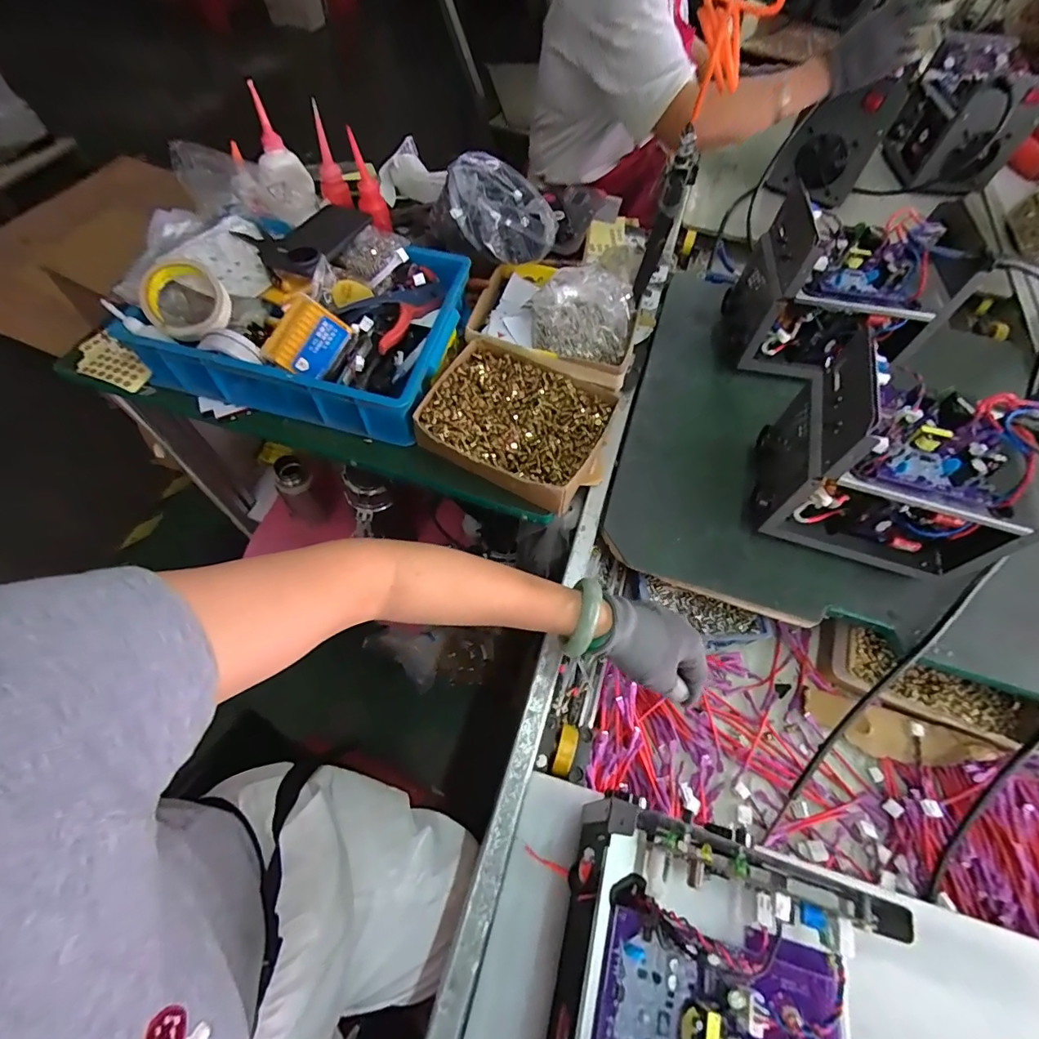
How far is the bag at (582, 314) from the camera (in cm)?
64.4
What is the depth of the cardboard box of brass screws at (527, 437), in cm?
60.2
